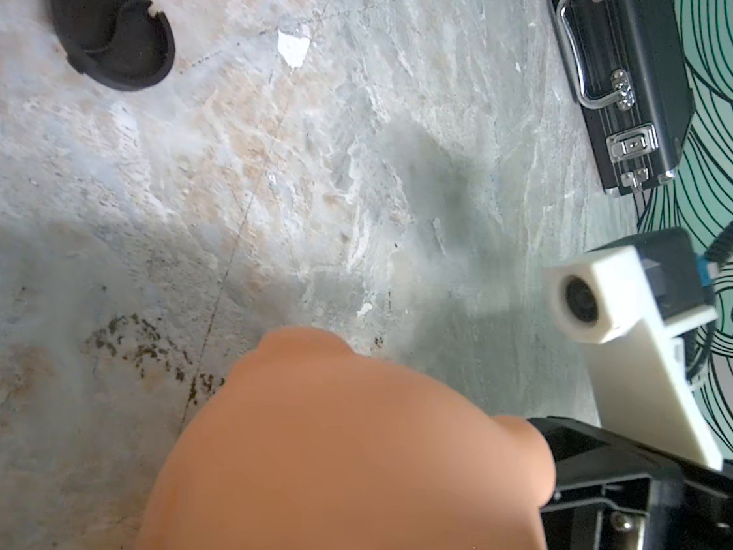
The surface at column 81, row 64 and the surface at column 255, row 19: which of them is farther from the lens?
surface at column 255, row 19

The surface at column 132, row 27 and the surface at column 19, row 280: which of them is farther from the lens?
surface at column 132, row 27

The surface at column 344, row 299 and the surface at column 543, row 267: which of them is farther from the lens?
surface at column 543, row 267

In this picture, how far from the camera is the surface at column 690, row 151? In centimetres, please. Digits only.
62.9

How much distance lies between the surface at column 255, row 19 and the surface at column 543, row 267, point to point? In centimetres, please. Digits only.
27.6

